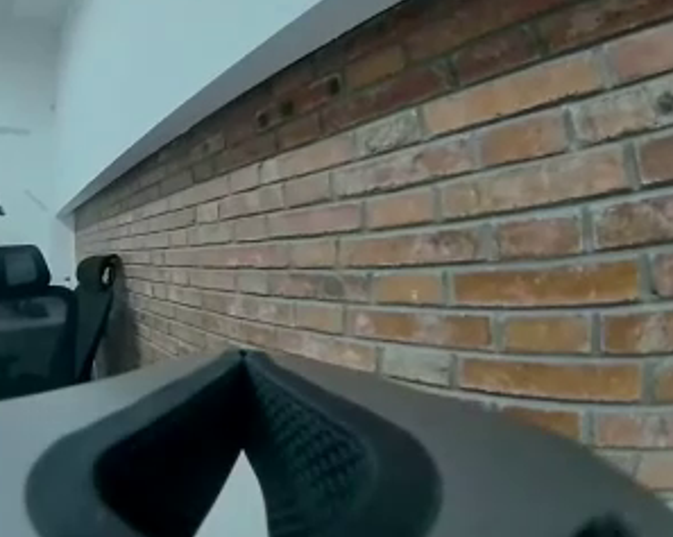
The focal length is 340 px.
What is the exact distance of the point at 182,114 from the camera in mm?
681

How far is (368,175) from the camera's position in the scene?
0.54m

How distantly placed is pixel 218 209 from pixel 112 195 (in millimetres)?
1021

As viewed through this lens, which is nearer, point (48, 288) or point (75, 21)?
point (48, 288)

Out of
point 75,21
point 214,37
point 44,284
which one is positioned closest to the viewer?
point 214,37

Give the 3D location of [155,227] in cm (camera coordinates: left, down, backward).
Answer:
(63.5, -12.6, -108.9)

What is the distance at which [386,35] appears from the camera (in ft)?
1.53

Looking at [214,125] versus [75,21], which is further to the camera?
[75,21]

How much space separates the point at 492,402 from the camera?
0.47 metres

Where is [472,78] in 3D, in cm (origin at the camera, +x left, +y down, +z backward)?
(-19.4, -24.1, -41.3)

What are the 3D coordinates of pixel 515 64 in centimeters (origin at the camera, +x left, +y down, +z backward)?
(-24.0, -24.0, -37.7)

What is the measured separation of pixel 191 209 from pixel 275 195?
368 millimetres

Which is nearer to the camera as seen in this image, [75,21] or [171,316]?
[171,316]

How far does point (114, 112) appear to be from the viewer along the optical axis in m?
0.92

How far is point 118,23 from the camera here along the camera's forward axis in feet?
2.85

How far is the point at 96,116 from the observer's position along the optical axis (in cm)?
108.3

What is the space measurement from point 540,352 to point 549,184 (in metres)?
0.20

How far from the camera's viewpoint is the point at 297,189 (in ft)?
2.09

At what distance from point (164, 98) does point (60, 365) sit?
0.93 meters

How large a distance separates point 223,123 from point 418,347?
660 millimetres

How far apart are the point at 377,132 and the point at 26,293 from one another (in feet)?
3.85

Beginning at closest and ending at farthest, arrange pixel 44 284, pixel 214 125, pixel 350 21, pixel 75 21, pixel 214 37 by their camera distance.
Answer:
pixel 350 21, pixel 214 37, pixel 214 125, pixel 44 284, pixel 75 21

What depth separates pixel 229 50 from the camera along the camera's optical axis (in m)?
0.49
